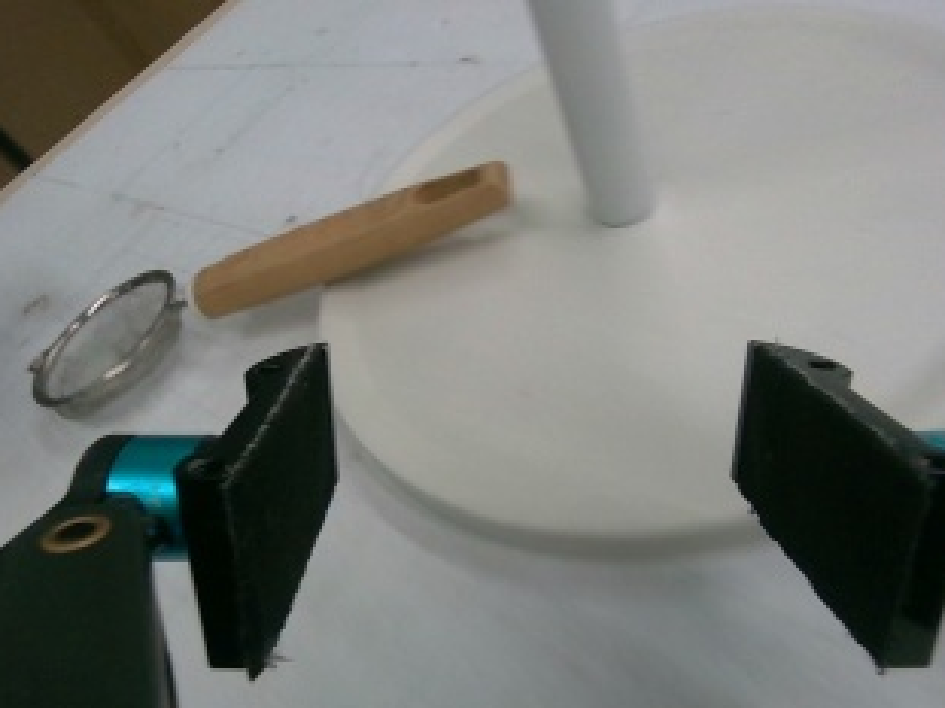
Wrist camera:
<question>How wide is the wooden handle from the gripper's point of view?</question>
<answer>1.8 cm</answer>
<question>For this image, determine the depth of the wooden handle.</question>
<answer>20.5 cm</answer>
